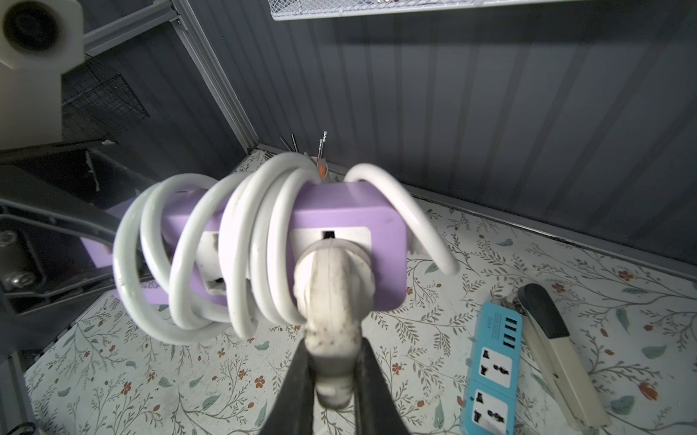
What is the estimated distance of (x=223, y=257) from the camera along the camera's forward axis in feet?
0.301

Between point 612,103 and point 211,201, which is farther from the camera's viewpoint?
point 612,103

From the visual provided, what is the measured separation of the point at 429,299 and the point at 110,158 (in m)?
0.422

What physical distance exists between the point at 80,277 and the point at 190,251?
78 millimetres

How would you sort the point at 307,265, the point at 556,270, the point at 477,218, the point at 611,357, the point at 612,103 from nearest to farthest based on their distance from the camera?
the point at 307,265, the point at 612,103, the point at 611,357, the point at 556,270, the point at 477,218

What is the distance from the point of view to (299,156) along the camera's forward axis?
11.5 centimetres

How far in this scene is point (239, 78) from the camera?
67.1 centimetres

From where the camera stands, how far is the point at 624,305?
13.50 inches

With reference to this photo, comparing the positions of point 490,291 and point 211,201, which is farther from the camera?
point 490,291

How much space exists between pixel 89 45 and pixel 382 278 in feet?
2.355

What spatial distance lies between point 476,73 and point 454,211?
23.6 centimetres

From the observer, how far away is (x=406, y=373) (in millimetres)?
353

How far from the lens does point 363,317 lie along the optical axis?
0.087 metres

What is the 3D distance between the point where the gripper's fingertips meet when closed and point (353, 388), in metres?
0.022

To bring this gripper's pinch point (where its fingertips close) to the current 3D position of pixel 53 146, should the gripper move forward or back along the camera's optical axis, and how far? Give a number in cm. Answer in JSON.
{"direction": "forward", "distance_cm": 3.9}

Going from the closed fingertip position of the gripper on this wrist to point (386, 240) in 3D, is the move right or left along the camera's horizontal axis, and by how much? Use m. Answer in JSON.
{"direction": "right", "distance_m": 0.019}

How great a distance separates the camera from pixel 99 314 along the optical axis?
0.544 meters

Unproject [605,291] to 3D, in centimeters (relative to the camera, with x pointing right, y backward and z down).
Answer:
(39.2, -35.7, 10.7)

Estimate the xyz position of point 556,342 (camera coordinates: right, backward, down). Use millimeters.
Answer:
(266, -297, 147)

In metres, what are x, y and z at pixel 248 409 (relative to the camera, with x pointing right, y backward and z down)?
(-0.136, -0.373, 0.279)

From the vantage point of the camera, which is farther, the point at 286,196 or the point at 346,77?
the point at 346,77

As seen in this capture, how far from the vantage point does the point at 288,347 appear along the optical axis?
1.353ft

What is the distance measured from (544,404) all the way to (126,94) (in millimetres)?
894

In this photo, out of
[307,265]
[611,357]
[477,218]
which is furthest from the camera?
[477,218]

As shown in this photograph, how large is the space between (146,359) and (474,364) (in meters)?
0.559

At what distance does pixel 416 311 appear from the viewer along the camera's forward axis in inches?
15.74

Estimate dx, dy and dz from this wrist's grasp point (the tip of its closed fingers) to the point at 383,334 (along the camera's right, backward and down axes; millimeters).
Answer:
(73, -296, 130)
